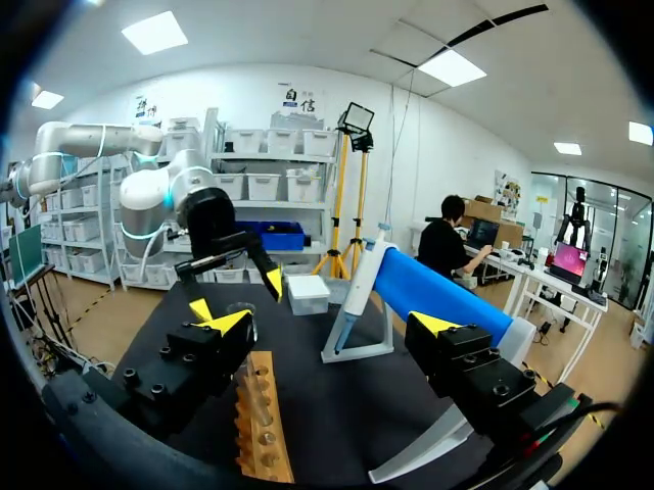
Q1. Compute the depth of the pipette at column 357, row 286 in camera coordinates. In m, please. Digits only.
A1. 0.31

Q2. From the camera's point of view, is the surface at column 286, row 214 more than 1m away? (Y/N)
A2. Y

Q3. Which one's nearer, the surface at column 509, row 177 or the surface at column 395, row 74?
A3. surface at column 395, row 74

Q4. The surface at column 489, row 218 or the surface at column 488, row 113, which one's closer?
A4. surface at column 488, row 113

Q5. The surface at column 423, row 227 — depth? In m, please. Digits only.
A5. 2.23

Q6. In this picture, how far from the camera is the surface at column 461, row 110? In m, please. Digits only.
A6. 2.50

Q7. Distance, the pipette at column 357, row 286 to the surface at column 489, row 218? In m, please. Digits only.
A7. 3.64

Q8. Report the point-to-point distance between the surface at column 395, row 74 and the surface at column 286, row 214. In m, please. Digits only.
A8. 2.19

